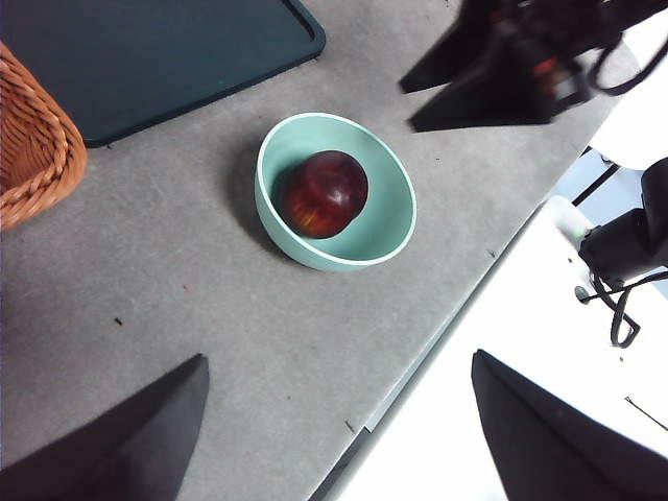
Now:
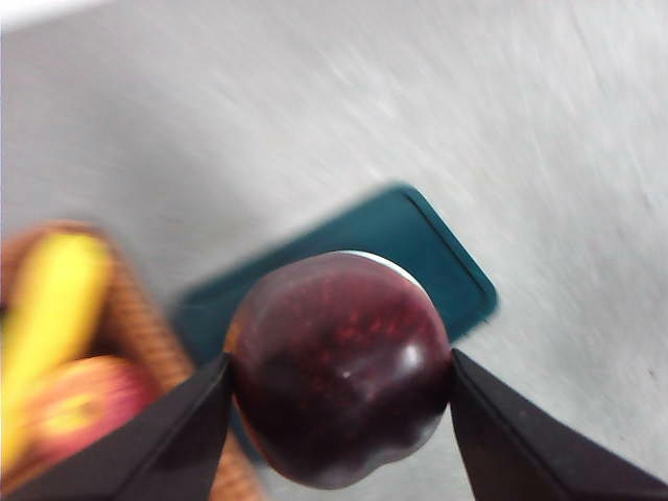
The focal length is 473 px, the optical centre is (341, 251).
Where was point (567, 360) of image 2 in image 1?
[390, 99]
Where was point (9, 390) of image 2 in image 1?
out of view
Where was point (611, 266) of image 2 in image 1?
[421, 38]
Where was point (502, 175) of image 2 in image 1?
out of view
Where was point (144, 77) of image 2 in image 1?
out of view
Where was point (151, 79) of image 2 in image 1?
out of view
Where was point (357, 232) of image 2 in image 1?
out of view
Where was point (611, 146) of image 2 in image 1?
out of view
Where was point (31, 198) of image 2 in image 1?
out of view
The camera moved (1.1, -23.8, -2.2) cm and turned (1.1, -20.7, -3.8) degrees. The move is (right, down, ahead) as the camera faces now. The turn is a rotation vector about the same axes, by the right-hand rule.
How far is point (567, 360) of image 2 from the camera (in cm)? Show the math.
Match in image 1: (390, 99)
Lens distortion: small
Corrected for the turn = (390, 99) rotated by (-1.1, 20.7, 3.8) degrees = (588, 102)
Parallax in y = 102 − 360 = -258 px
Pixels from centre = 102 − 251 = -149 px
Depth = (focal length × move down − pixels from centre × move ahead) ÷ parallax = (473 × (-23.8) − (-149) × (-2.2)) ÷ (-258) = (-11257.4 − 327.8) ÷ (-258) = -11585.2 ÷ (-258) = 44.9 cm
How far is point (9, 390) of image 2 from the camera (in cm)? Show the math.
Match in image 1: out of view, so can't triangulate
Estimated depth ≈ 32.2 cm
